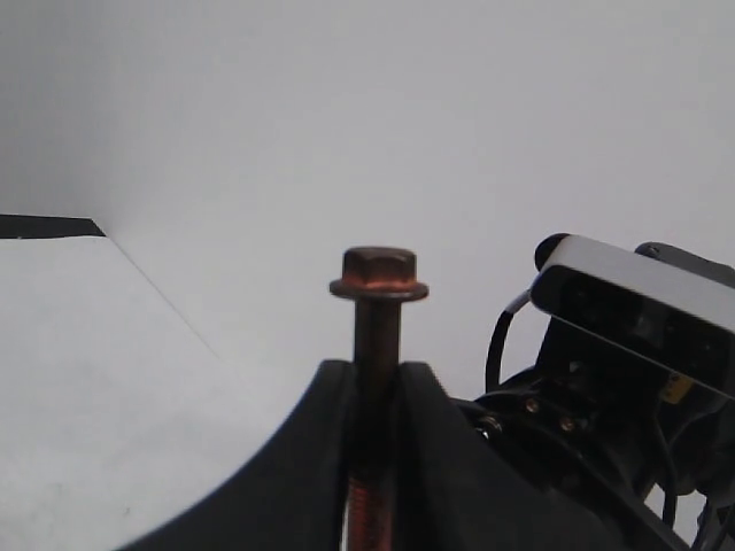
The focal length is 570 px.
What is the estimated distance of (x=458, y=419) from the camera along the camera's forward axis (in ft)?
0.303

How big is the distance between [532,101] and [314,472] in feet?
2.076

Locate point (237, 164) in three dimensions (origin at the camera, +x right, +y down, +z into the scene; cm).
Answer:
(-17.8, -11.7, 77.0)

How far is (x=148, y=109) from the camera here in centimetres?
79.8

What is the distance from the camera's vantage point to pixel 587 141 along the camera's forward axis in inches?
24.84

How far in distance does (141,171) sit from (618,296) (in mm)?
761

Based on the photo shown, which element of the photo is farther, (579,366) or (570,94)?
(570,94)

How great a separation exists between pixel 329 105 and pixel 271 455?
0.678 m

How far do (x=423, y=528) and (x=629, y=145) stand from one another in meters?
0.625

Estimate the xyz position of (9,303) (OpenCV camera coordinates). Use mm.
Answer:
(-373, 55, 595)

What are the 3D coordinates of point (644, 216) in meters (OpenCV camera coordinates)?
(0.300, -0.038, 0.621)

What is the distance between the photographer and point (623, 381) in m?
0.210

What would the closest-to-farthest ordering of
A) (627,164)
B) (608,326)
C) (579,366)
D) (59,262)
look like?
(608,326)
(579,366)
(627,164)
(59,262)

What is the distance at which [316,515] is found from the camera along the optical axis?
0.065 m

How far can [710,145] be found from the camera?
0.596m

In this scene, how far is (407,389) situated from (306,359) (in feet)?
2.237

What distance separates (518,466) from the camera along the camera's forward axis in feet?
0.580

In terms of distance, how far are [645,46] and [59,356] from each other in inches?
27.26

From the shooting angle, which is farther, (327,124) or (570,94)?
(327,124)

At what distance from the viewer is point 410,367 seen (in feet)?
0.368

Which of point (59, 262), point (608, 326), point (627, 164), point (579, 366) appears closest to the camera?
point (608, 326)

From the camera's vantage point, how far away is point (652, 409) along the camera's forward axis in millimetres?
208

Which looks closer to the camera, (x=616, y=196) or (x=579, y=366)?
(x=579, y=366)
